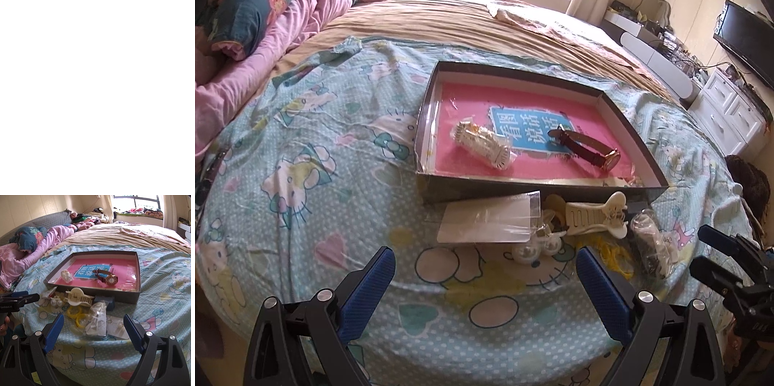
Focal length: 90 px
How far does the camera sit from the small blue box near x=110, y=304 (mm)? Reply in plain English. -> The camera is 188 mm from the small blue box near x=110, y=304.
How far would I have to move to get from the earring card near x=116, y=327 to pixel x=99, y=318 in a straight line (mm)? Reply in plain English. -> It comes to 42 mm.
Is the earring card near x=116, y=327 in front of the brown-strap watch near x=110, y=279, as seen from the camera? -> Yes.
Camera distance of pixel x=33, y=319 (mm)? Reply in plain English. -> 218 mm or so.
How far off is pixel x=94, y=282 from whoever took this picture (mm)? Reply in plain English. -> Close to 278 mm.
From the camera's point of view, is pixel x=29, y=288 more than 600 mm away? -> No.
